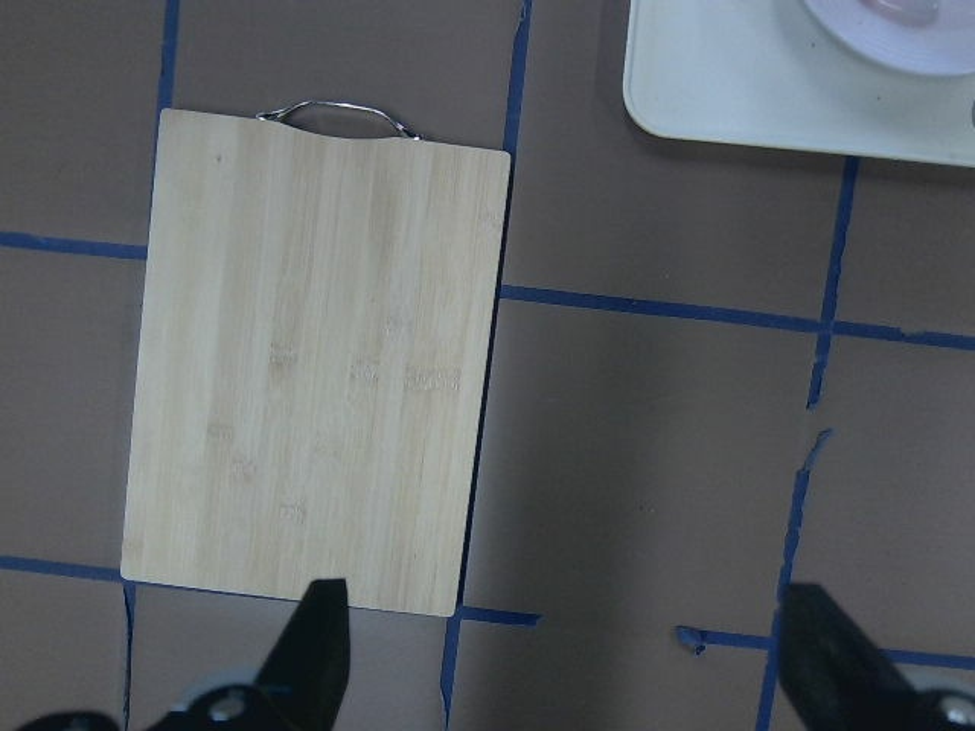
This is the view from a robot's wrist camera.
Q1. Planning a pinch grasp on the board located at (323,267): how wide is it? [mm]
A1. The board located at (323,267): about 245 millimeters.

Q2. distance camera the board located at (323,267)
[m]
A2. Maybe 0.499 meters.

